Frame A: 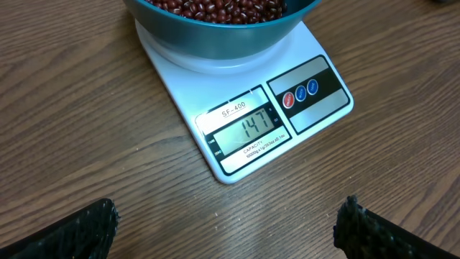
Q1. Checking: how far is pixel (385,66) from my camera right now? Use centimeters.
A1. Estimated at 26.1 cm.

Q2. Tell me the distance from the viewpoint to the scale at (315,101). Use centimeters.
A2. Roughly 21.7 cm.

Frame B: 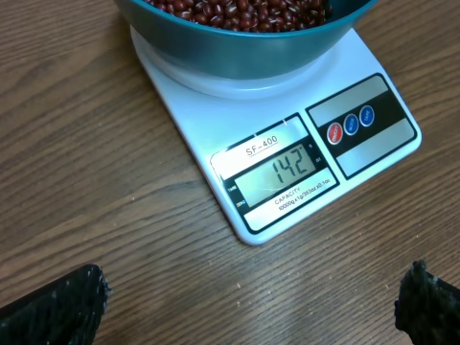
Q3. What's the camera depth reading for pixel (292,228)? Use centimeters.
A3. Its depth is about 20.5 cm.

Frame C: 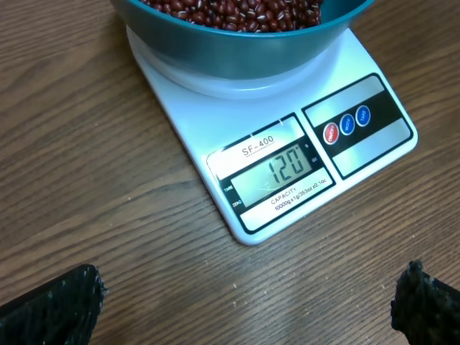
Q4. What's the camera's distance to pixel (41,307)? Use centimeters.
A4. 7.3 cm from the camera.

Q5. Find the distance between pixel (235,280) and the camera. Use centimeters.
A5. Close to 19.5 cm.

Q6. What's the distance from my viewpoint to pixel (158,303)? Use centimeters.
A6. It's about 19.0 cm away.

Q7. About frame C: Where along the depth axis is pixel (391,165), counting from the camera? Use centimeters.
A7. 22.3 cm from the camera.

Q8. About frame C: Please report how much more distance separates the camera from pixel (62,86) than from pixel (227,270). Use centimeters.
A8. Depth difference is 3.2 cm.

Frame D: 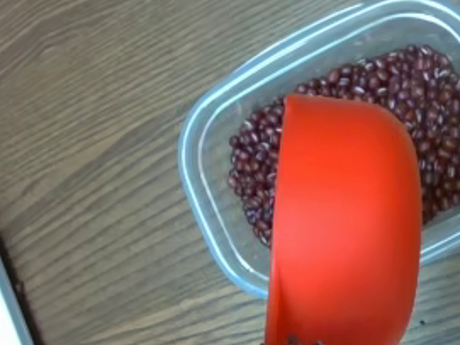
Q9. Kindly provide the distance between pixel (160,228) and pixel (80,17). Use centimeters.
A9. Roughly 15.7 cm in a straight line.

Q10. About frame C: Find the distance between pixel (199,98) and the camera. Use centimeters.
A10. It's about 20.7 cm away.

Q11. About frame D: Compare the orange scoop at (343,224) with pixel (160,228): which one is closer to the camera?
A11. The orange scoop at (343,224) is in front.

